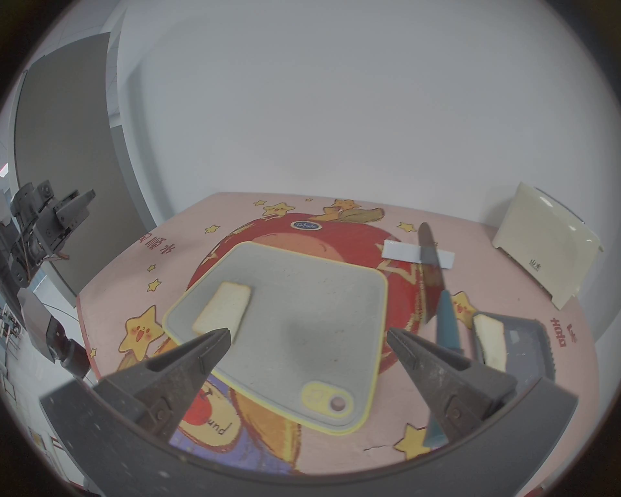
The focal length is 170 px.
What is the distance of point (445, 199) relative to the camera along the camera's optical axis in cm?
35.7

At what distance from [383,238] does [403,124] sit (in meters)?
0.28

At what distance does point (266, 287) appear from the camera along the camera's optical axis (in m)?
0.22

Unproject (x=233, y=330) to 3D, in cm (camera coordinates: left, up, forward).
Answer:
(8.4, -8.9, 16.1)

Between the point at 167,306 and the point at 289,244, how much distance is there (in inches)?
8.63

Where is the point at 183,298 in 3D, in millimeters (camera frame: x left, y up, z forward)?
(184, -72, 201)

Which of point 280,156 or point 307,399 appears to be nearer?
point 307,399

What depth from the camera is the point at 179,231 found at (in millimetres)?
358

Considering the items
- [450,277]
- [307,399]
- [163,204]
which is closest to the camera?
[307,399]

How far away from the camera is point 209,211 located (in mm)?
437

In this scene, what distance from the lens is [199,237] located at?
33.1 centimetres

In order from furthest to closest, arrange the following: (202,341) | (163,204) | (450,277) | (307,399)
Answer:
(163,204), (450,277), (307,399), (202,341)

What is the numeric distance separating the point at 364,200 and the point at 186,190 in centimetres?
79.5

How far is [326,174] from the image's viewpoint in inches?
17.33

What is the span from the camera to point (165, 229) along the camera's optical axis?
375 mm

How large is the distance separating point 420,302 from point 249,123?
0.59 m

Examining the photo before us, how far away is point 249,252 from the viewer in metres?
0.28

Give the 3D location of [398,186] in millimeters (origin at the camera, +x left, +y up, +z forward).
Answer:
(-224, 159, 389)

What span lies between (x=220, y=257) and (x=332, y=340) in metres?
0.23

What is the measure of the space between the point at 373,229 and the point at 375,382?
258mm

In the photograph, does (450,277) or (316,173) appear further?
(316,173)

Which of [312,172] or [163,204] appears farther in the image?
[163,204]

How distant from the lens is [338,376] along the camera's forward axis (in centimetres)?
12.9
